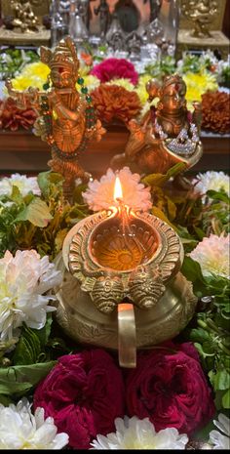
Figure out the length of the brass deity statue @ <62, 113>. Use millimeters. Roughly is fine.
Roughly 159 mm.
Figure out the length of the lit oil lamp @ <123, 280>. Use millimeters. Roughly is fine.
Roughly 155 mm.
Figure out the length of the white chrysanthemum @ <139, 436>. Use millimeters. Roughly is fine.
Roughly 70 mm.
Between the white chrysanthemum @ <139, 436> and the brass deity statue @ <62, 113>, which is nearer the lens?
That's the white chrysanthemum.
How wide do my fingers need to spread to hold the lit oil lamp @ <123, 280>? Use millimeters. Roughly is fine.
Somewhere near 103 mm.
